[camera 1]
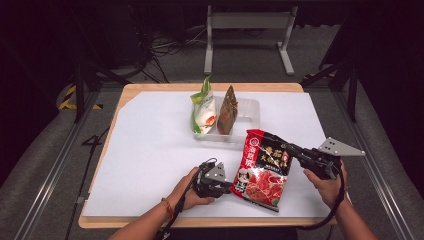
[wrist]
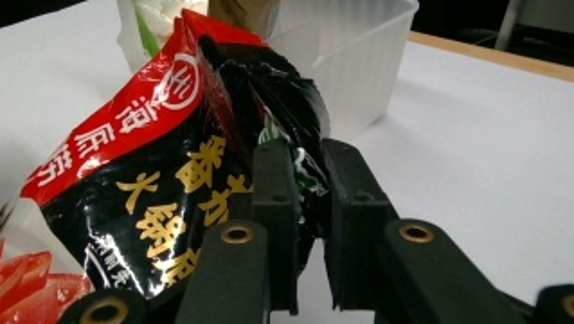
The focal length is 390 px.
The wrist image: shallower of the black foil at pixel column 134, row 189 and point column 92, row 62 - the black foil at pixel column 134, row 189
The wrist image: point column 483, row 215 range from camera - 245 mm
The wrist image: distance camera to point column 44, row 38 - 473 mm
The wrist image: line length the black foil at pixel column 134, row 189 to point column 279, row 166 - 67 mm
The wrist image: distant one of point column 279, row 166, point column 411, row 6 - point column 411, row 6
